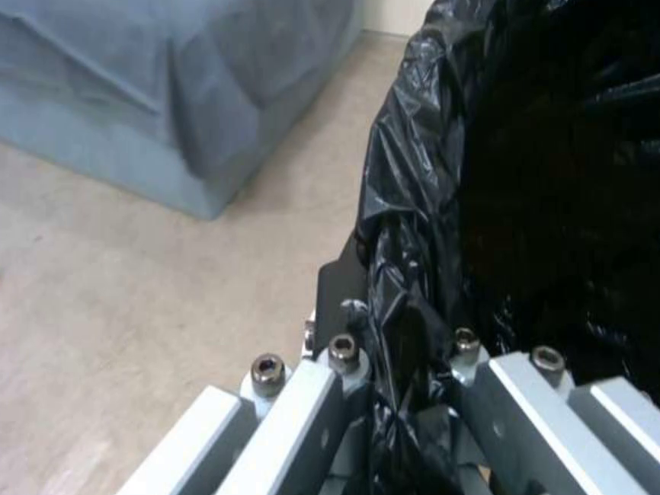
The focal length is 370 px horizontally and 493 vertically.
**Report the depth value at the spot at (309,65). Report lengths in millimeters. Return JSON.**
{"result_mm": 786}

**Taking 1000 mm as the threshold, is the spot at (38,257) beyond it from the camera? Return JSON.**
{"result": false}

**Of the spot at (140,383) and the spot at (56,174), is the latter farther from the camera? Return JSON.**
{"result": true}

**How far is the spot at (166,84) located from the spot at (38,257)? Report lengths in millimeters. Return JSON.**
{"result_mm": 395}

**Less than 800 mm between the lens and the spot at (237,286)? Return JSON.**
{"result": true}

